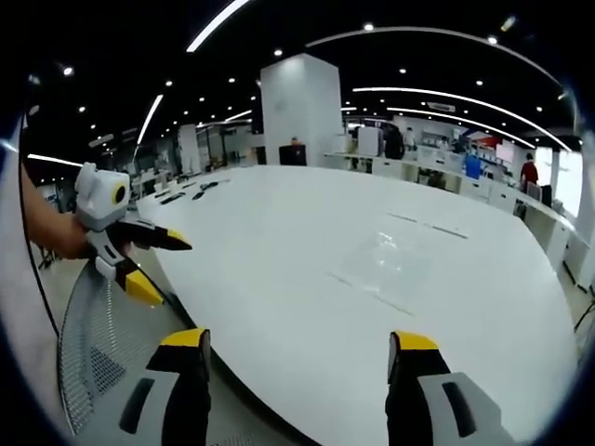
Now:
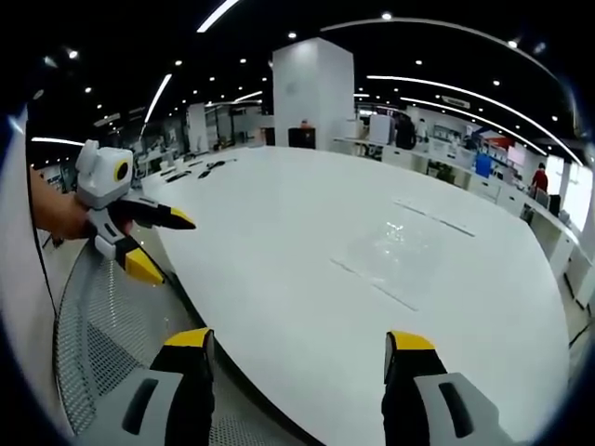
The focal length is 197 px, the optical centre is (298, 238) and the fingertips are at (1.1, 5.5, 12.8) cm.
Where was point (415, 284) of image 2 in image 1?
[411, 289]
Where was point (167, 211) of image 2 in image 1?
[164, 233]
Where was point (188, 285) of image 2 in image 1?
[188, 306]
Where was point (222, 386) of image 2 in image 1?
[223, 396]
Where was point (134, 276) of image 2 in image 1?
[135, 296]
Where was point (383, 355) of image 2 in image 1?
[387, 356]
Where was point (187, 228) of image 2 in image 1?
[183, 248]
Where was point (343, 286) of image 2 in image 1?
[339, 297]
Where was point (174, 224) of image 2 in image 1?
[171, 245]
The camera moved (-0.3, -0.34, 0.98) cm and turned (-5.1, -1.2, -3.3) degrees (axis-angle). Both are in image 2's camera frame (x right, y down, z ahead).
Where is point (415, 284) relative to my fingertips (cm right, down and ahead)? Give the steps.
In image 1: (411, 289)
Lens distortion: too large to triangulate
Depth by eye ≈ 27.7 cm
Right of the camera ≈ 19.3 cm
Down from the camera ≈ 7.5 cm
From the fingertips = (right, down, depth) - fingertips = (19.3, 7.5, 27.7) - (1.1, 5.5, 12.8) = (18.2, 2.0, 14.9) cm
Would closing now pinch that exact spot? no
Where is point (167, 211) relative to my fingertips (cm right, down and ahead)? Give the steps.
In image 1: (164, 233)
Lens distortion: too large to triangulate
Depth by eye ≈ 24.9 cm
Right of the camera ≈ -19.8 cm
Down from the camera ≈ -4.1 cm
From the fingertips = (right, down, depth) - fingertips = (-19.8, -4.1, 24.9) - (1.1, 5.5, 12.8) = (-20.9, -9.6, 12.1) cm
Would closing now pinch that exact spot? no
